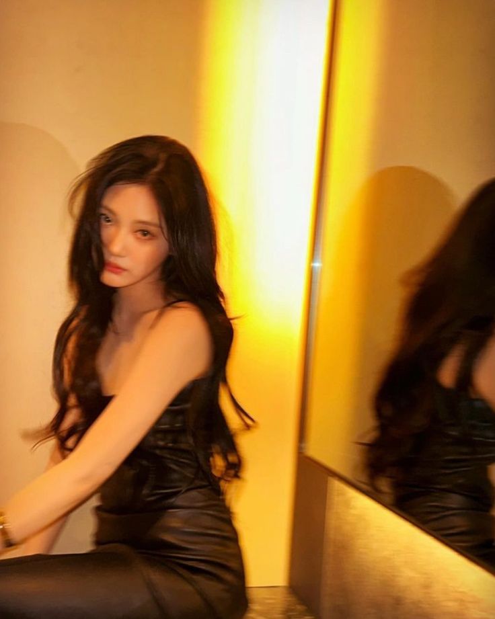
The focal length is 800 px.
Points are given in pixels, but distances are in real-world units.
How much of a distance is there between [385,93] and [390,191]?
0.27 meters

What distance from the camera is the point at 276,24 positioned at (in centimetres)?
230

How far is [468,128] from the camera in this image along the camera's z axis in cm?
175

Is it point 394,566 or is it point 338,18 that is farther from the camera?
point 338,18

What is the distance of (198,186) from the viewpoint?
60.2 inches

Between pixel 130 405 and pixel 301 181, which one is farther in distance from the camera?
pixel 301 181

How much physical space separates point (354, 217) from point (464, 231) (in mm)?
681

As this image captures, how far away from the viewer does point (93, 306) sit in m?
1.69

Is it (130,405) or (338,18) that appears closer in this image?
(130,405)

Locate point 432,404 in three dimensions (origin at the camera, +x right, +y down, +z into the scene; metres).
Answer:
(0.38, 0.19, 1.63)

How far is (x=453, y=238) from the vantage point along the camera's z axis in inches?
64.9

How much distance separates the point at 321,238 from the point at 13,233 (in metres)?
0.87

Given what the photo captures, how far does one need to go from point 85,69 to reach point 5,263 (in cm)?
56

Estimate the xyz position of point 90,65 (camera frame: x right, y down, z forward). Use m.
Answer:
(-0.42, -0.65, 2.13)

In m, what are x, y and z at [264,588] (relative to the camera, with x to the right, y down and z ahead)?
(0.05, 0.84, 2.42)

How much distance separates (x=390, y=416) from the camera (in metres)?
1.87

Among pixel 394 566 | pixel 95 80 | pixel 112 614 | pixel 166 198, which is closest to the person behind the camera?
pixel 112 614

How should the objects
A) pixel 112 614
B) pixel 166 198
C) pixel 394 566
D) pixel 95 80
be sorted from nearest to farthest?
pixel 112 614 → pixel 166 198 → pixel 394 566 → pixel 95 80

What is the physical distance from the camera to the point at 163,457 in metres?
1.46

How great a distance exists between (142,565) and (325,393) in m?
1.15

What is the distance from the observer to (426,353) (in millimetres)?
1648

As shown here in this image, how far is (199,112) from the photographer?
2.24 meters

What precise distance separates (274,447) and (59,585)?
1.29 meters
